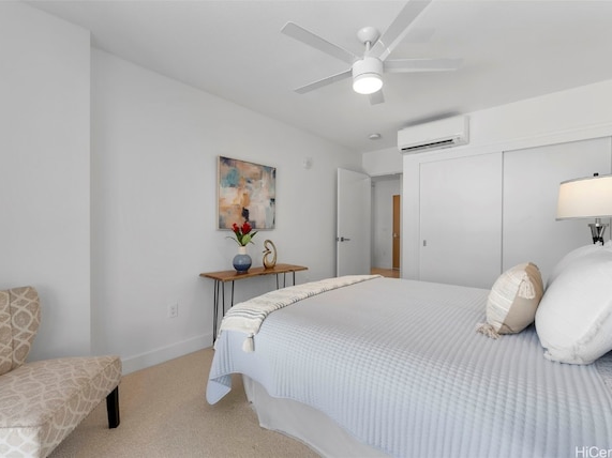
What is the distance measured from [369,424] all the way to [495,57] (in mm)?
2548

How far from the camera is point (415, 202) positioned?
12.0 ft

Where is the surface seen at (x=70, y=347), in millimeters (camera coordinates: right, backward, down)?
(-1462, -1878, 738)

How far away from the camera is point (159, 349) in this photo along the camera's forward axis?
8.08 feet

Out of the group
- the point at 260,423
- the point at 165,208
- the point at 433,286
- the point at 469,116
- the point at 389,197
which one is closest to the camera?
the point at 260,423

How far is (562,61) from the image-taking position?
212 centimetres

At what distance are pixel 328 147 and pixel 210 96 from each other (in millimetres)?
1837

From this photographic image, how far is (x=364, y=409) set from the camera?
1.02m

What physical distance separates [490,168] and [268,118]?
2539 millimetres

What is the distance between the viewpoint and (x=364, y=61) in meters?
1.71

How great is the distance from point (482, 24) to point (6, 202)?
2967mm

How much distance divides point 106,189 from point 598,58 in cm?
381

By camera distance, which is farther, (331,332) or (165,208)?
(165,208)

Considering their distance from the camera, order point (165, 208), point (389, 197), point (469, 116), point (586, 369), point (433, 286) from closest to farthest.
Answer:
point (586, 369) → point (433, 286) → point (165, 208) → point (469, 116) → point (389, 197)

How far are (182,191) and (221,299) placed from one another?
1104mm

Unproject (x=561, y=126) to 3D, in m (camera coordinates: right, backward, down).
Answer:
(2.43, -2.62, -0.97)

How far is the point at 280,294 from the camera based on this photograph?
5.87 feet

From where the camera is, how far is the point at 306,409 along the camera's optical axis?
1.41 meters

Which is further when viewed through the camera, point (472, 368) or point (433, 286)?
point (433, 286)

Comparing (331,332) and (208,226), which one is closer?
(331,332)

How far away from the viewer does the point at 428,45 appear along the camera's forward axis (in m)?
1.95

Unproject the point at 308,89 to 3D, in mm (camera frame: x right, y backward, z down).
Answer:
(21, -2039, -987)

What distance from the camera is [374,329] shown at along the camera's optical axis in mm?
1249
